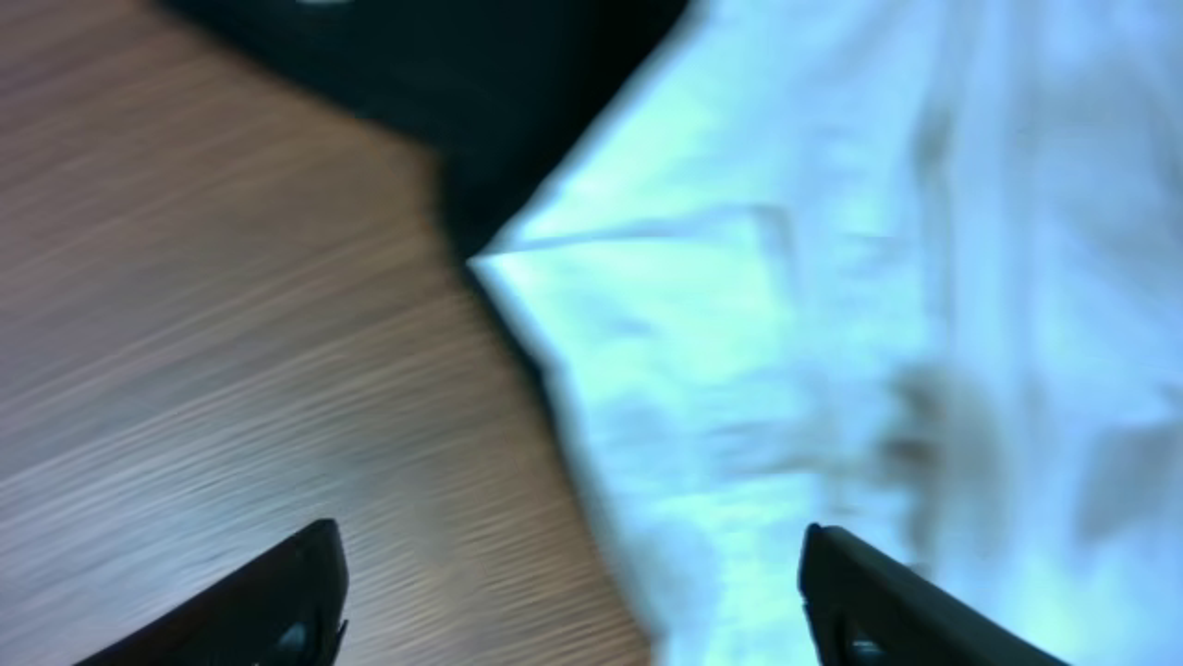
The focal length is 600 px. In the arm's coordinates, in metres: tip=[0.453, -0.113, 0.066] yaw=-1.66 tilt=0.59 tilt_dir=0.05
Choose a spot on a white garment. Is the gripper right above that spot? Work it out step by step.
White garment: at (716, 526)
Spot straight below the gripper: (610, 498)
Gap right in the image: about 0.029 m
Gap up in the image: about -0.006 m
Image right, in the arm's axes = (cos(yaw), sin(yaw)) = (cos(-1.66), sin(-1.66)) = (-0.089, -0.996)
Image up, in the arm's axes = (-sin(yaw), cos(yaw)) = (0.996, -0.089)
Move = gap right * image right + gap up * image up = 0.029 * (-0.089, -0.996) + (-0.006) * (0.996, -0.089) = (-0.009, -0.028) m
Target = tip + move = (0.453, -0.113) + (-0.009, -0.028) = (0.444, -0.141) m
Distance to move = sqrt((-0.009)^2 + (-0.028)^2) = 0.029 m
Lined up (within 0.02 m)? 0.029 >= 0.02, so no
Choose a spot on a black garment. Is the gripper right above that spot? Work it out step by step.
Black garment: at (483, 76)
Spot straight below the gripper: (610, 498)
Gap right in the image: about -0.037 m
Gap up in the image: about 0.123 m
Image right, in the arm's axes = (cos(yaw), sin(yaw)) = (cos(-1.66), sin(-1.66)) = (-0.089, -0.996)
Image up, in the arm's axes = (-sin(yaw), cos(yaw)) = (0.996, -0.089)
Move = gap right * image right + gap up * image up = -0.037 * (-0.089, -0.996) + 0.123 * (0.996, -0.089) = (0.126, 0.026) m
Target = tip + move = (0.453, -0.113) + (0.126, 0.026) = (0.579, -0.087) m
Distance to move = sqrt(0.126^2 + 0.026^2) = 0.129 m
Lined up (within 0.02 m)? 0.129 >= 0.02, so no
